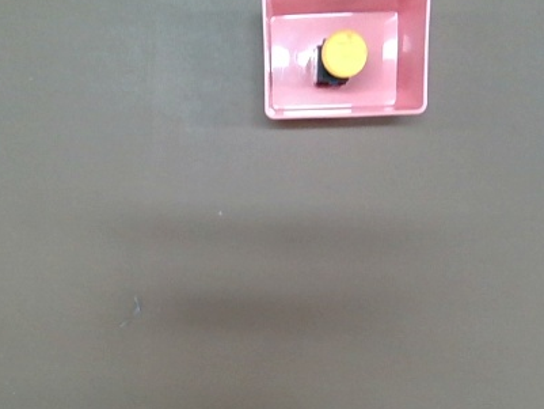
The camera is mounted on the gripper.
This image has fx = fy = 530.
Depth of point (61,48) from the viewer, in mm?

approximately 531 millimeters

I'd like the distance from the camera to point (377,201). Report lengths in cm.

approximately 56.8 centimeters

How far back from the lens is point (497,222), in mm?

approximately 576 millimeters

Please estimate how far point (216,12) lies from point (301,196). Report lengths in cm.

approximately 20.4 centimeters

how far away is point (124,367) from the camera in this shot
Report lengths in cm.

approximately 58.1 centimeters

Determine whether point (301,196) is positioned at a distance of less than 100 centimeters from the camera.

yep

